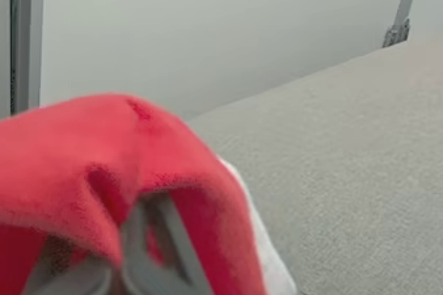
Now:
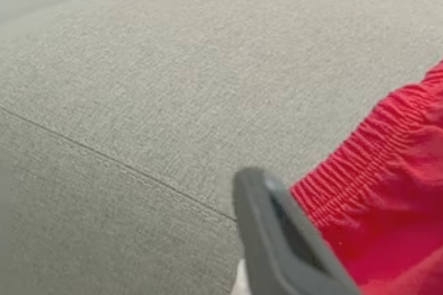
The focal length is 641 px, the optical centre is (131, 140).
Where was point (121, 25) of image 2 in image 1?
[290, 142]
